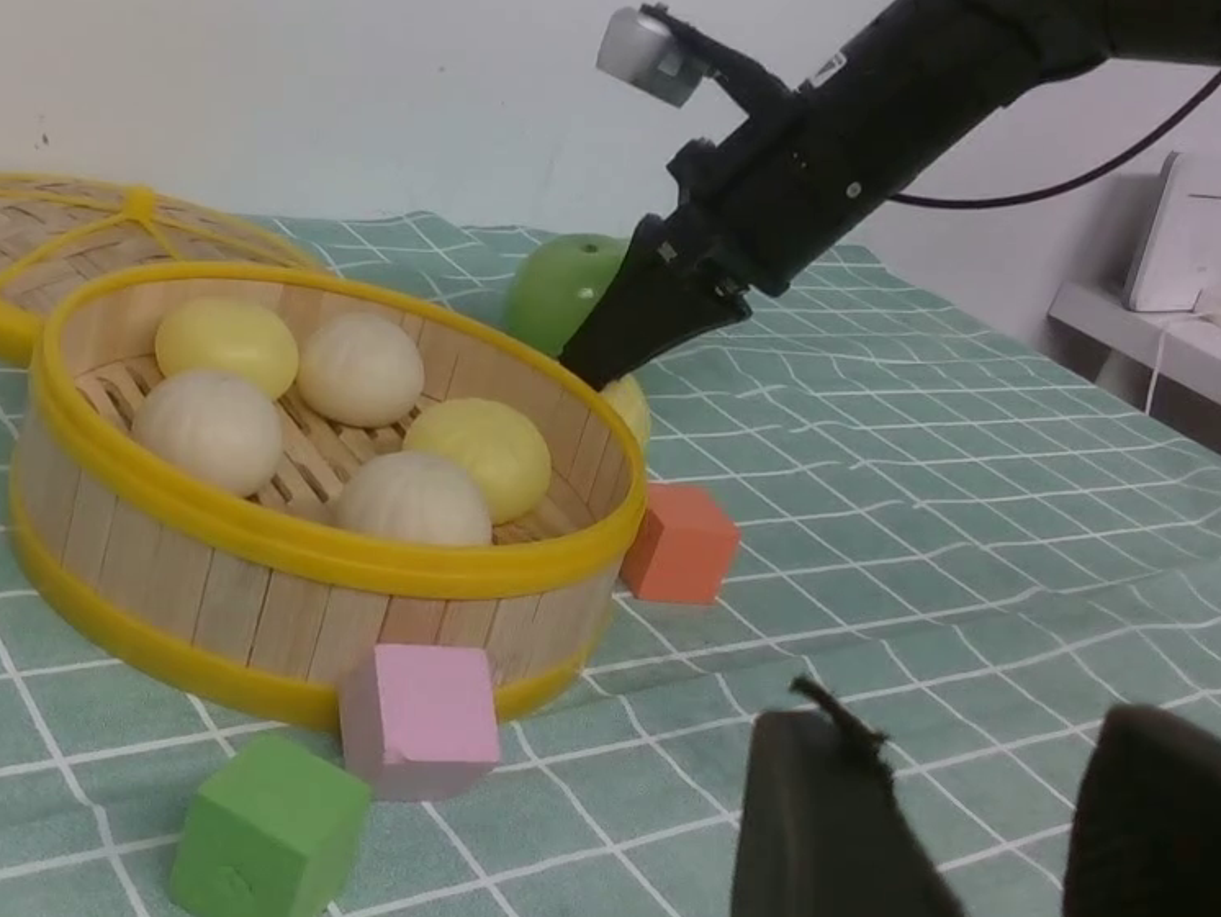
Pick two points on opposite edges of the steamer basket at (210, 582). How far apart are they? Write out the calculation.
Physical size ≈ 19.1 cm
Opposite edges: (25, 422), (612, 580)
Apparent size = √((612 - 25)² + (580 - 422)²) = 608 px
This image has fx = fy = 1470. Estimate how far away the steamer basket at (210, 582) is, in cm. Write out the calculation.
Depth = focal length · physical size / apparent size = 1470 · 19.1 / 608 = 46.2 cm
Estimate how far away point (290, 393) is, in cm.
59.9
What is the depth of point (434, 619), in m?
0.429
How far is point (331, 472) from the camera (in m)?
0.536
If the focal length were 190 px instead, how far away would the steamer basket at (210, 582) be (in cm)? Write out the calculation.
Depth = focal length · physical size / apparent size = 190 · 19.1 / 608 = 6.0 cm
